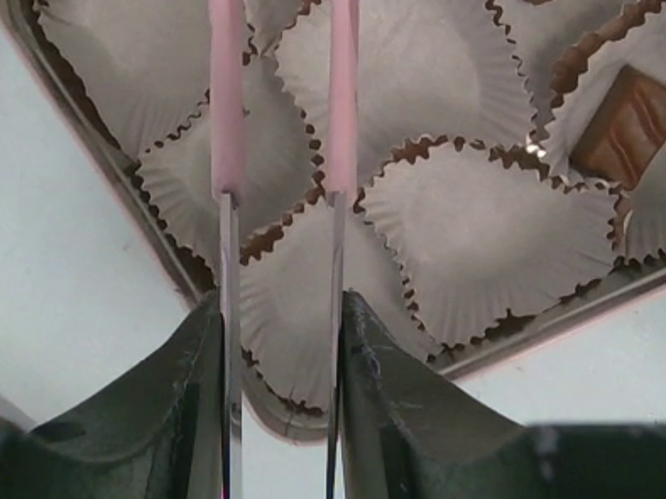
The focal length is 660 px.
How far is point [406, 98] to point [293, 142], in centimeters? Tell me briefly.
Answer: The 3D distance between point [406, 98] and point [293, 142] comes to 4.0 centimetres.
Does point [286, 425] fall at a range of less than 10 centimetres from the camera? Return a boolean.
Answer: false
Can you measure point [125, 393] to point [369, 112], in centimeters? Tell me briefly.
Answer: Point [125, 393] and point [369, 112] sit about 15.5 centimetres from each other.
does point [406, 98] sit closer to the lens than point [125, 393] does
Return a boolean.
Answer: false
Point [129, 136] is how far from the camera, in centimeters? Tell me briefly.
Answer: Looking through the camera, point [129, 136] is about 21.9 centimetres away.
What depth does the camera see point [399, 300] at, in centimeters? Tell me briefly.
Answer: The scene depth at point [399, 300] is 22.9 centimetres.
I'd like to know the distance between point [399, 300] and point [129, 136]. In centimeters, please. Answer in a sentence.
Answer: The real-world distance between point [399, 300] and point [129, 136] is approximately 10.8 centimetres.
Tell me the distance between the camera and point [369, 112]. In centimeters, please. Tell me briefly.
Answer: The range from the camera to point [369, 112] is 22.2 centimetres.
